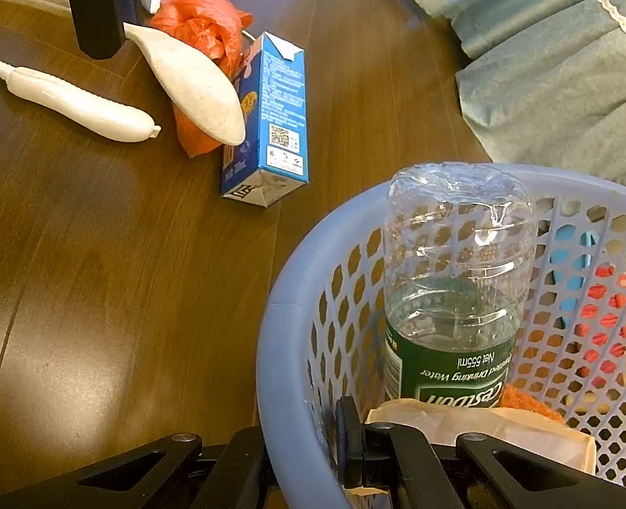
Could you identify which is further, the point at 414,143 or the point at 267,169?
the point at 414,143

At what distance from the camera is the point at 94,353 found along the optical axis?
201 millimetres

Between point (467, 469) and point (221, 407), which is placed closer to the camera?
point (467, 469)

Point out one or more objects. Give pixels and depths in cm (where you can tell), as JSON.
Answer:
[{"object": "white toothbrush", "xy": [60, 97], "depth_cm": 22.4}, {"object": "plastic bottle", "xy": [457, 282]}, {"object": "basket", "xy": [279, 377]}, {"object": "spoon", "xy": [195, 82], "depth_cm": 20.2}, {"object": "tan wrapper", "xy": [507, 434]}]

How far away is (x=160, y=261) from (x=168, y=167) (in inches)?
2.71

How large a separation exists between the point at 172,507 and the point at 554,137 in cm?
87.6

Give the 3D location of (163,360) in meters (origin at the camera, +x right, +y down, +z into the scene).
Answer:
(-0.082, 0.056, 0.226)

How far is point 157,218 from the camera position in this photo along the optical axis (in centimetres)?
26.0

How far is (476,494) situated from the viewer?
2.78 inches

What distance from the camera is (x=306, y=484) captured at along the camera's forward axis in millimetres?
82

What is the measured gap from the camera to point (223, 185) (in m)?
0.29

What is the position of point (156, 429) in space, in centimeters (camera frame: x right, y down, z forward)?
(-8.3, 9.0, 20.7)

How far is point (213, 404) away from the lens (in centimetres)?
23.6

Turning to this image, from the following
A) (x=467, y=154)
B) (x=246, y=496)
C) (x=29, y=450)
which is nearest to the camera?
(x=246, y=496)

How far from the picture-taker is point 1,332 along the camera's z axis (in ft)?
0.56

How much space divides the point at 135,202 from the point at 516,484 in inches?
9.80

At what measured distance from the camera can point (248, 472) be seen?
0.07 m

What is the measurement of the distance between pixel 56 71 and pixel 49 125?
50 millimetres
